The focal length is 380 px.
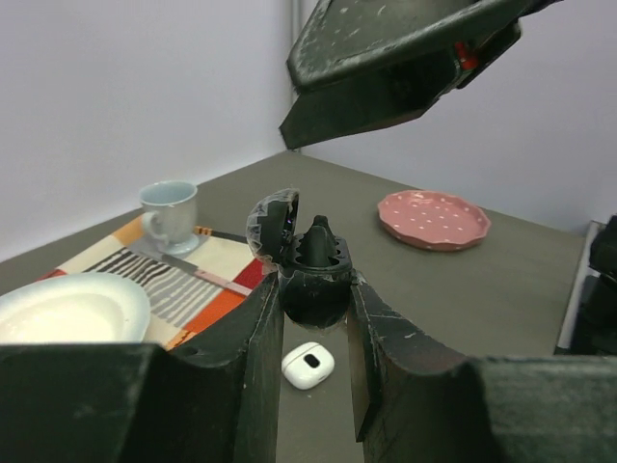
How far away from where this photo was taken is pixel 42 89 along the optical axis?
567mm

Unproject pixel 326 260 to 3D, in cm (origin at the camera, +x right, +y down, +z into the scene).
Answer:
(0.4, 0.9, 11.9)

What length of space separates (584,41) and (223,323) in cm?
78.0

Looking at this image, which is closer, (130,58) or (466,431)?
(466,431)

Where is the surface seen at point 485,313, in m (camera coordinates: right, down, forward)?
(0.229, 0.108, 0.498)

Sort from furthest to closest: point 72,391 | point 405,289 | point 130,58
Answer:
point 130,58 → point 405,289 → point 72,391

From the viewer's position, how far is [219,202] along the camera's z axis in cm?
75.7

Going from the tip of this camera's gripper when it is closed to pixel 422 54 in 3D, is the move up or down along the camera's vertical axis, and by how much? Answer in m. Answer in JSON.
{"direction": "up", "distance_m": 0.078}

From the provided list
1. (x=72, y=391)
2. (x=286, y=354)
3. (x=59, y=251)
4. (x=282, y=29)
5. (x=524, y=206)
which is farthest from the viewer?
(x=282, y=29)

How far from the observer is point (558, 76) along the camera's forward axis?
655mm

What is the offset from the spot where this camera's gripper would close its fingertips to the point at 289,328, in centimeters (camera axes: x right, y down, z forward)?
(-3.0, 10.1, 32.0)

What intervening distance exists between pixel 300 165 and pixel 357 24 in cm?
82.2

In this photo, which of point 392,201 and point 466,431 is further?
point 392,201

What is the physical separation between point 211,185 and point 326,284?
0.756m

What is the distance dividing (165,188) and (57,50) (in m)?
0.260

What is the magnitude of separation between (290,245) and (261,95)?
0.883 m

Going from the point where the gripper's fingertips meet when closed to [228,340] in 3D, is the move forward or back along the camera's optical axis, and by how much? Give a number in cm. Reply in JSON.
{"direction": "back", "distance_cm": 6.7}

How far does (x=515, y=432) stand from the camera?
0.095ft

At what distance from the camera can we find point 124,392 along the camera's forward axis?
3.3cm

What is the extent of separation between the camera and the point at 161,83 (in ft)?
2.340

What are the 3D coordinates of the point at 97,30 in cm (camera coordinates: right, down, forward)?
(-34.8, -32.5, 60.1)

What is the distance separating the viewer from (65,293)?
0.464 meters

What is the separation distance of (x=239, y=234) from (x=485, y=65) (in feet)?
1.738

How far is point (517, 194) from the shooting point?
0.774 metres

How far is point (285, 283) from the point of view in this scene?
0.389ft

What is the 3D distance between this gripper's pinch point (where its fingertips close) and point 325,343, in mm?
320

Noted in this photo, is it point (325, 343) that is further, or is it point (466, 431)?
point (325, 343)
